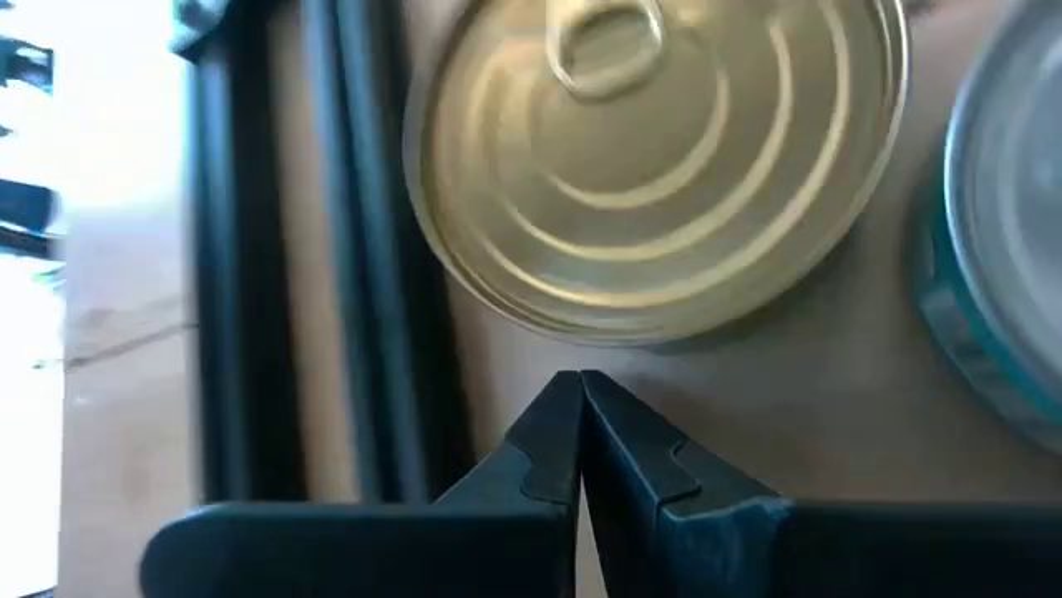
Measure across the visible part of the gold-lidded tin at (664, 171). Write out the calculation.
Real span: about 8.6 cm
Endpoints: (407, 171), (881, 171)
Span in the image = 881 - 407 = 474 px
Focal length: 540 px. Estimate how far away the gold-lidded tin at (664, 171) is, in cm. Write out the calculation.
Distance from the camera = focal length * real span / span in the image = 540 * 8.6 / 474 = 9.8 cm
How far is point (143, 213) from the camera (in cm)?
18.5
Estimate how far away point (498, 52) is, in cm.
10.7
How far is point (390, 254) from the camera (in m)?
0.128
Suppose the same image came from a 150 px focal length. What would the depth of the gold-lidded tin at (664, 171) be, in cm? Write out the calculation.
Distance from the camera = focal length * real span / span in the image = 150 * 8.6 / 474 = 2.7 cm
